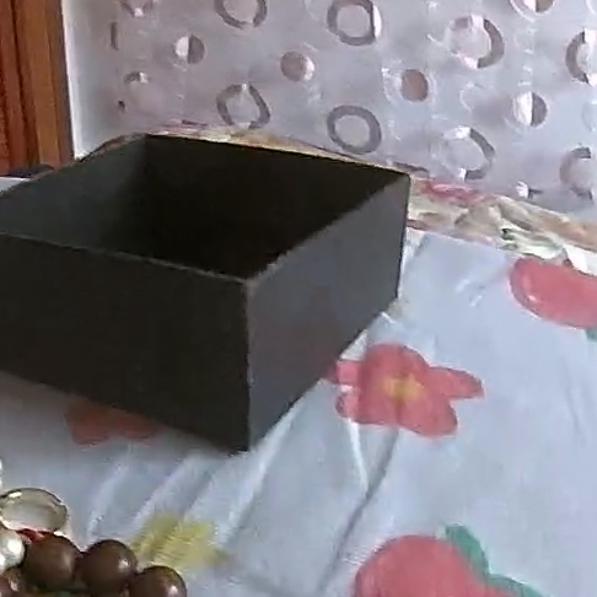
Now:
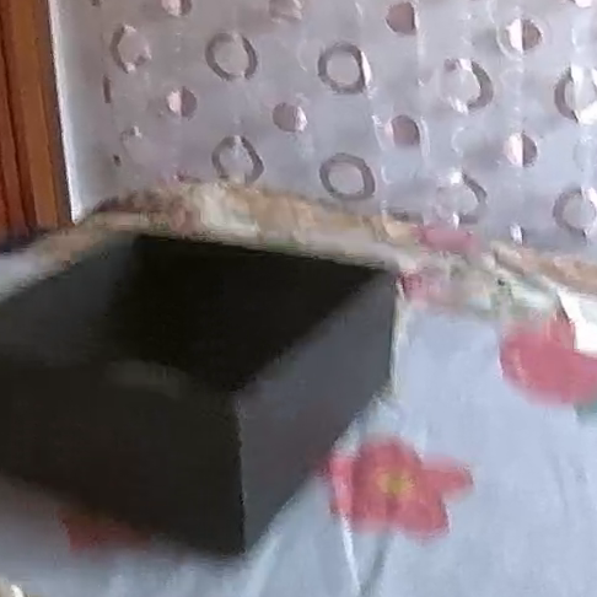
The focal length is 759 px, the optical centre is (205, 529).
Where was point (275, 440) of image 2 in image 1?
[283, 332]
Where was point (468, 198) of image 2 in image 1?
[475, 154]
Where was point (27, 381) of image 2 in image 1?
[32, 269]
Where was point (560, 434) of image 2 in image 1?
[570, 356]
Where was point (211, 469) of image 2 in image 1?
[219, 355]
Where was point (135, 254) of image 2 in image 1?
[145, 153]
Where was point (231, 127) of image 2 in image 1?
[238, 74]
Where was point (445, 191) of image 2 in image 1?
[451, 145]
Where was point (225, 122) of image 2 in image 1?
[232, 69]
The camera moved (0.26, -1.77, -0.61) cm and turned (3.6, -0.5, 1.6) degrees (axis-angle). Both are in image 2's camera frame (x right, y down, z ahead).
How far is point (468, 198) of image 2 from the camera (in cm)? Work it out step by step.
Same point in image 1: (475, 154)
Lens distortion: too large to triangulate
Depth ≈ 179.3 cm
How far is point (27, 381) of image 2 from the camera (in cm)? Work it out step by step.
Same point in image 1: (32, 269)
Lens distortion: too large to triangulate
Depth ≈ 23.0 cm
